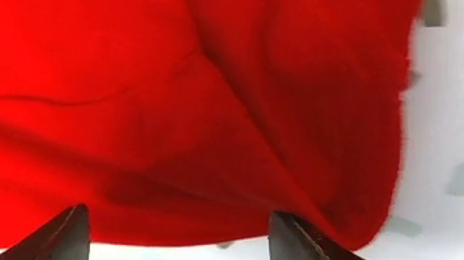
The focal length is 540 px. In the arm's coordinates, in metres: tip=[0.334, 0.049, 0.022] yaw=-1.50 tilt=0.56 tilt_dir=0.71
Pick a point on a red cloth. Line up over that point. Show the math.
Red cloth: at (6, 23)
Where the gripper would land: (191, 201)
Gap right in the image ≈ -0.052 m
Gap up in the image ≈ 0.050 m
Image right, in the arm's axes = (cos(yaw), sin(yaw)) = (cos(-1.50), sin(-1.50)) = (0.071, -0.997)
Image up, in the arm's axes = (-sin(yaw), cos(yaw)) = (0.997, 0.071)
Move = gap right × image right + gap up × image up = -0.052 × (0.071, -0.997) + 0.050 × (0.997, 0.071) = (0.046, 0.055) m
New position = tip + move = (0.334, 0.049) + (0.046, 0.055) = (0.380, 0.104) m
Length of the move = √(0.046² + 0.055²) = 0.072 m
Already lined up (within 0.02 m)? 0.072 ≥ 0.02, so no
